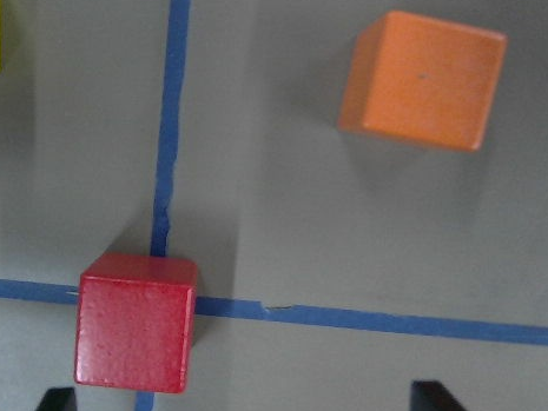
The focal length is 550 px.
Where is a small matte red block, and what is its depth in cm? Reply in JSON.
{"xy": [134, 313], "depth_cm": 23.4}
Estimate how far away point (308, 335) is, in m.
0.284
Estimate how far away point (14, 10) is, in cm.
26.9
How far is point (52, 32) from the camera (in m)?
0.271
